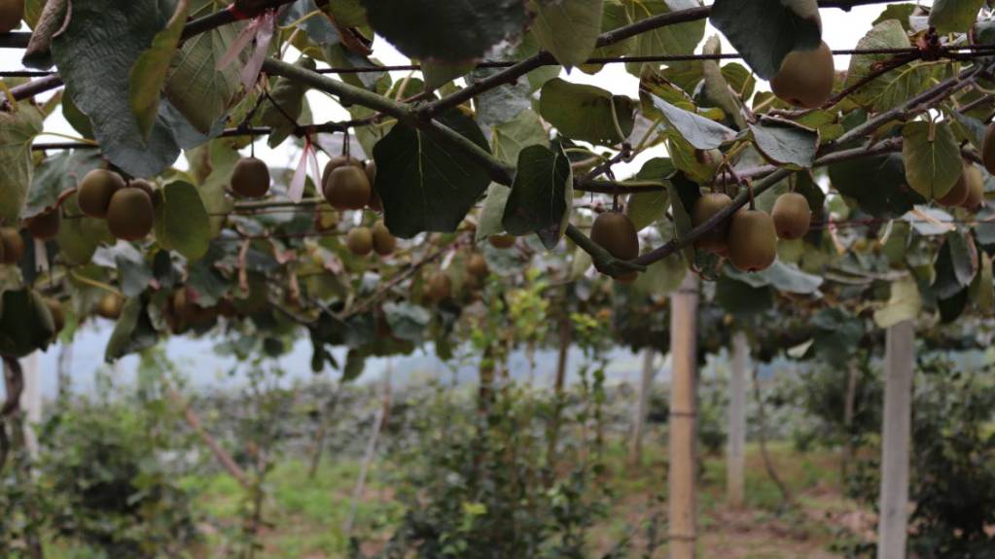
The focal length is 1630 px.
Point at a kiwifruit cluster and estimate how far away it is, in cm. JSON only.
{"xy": [118, 203], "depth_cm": 178.8}
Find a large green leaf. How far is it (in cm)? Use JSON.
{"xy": [428, 178], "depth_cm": 152.6}
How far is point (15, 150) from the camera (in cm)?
159.6
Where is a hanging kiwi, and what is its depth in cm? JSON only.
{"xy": [618, 238], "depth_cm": 158.8}
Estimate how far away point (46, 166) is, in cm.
203.7
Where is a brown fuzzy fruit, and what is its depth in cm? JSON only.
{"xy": [805, 77], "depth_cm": 128.6}
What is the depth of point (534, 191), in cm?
144.9
